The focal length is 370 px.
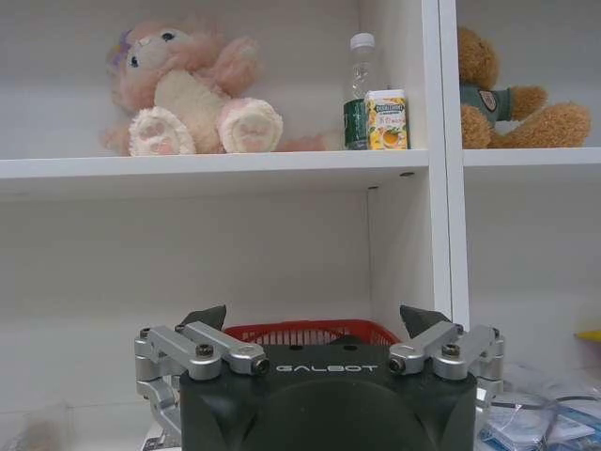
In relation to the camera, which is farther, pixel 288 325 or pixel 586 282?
pixel 586 282

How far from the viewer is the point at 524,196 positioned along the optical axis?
637 mm

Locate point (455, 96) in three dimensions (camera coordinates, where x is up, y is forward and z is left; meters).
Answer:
(0.138, 0.382, -0.167)

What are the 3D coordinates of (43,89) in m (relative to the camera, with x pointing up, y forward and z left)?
(0.218, 0.572, 0.398)

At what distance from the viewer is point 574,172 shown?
45.5cm

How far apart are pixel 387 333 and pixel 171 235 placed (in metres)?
0.362

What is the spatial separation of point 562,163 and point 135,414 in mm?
645

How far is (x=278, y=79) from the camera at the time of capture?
605mm

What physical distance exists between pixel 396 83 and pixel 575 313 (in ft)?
1.747

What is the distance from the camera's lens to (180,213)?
0.588 m

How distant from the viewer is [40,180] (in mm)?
368

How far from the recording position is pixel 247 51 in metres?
0.480

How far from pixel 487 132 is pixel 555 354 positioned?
46.3 cm

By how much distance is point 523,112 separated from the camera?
55.1 cm

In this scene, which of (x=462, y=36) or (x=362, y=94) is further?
(x=462, y=36)

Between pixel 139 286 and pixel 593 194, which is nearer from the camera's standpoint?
pixel 139 286

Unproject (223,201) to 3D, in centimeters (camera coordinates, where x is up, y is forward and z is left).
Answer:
(4.3, 59.3, 11.8)

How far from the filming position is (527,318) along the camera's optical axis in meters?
0.639

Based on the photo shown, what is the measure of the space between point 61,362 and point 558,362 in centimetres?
83.7

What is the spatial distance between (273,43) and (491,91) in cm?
35.3

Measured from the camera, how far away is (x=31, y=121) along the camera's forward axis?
0.570m

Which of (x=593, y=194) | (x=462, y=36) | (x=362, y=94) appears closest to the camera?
(x=362, y=94)

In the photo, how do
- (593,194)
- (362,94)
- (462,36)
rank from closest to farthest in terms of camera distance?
(362,94), (462,36), (593,194)
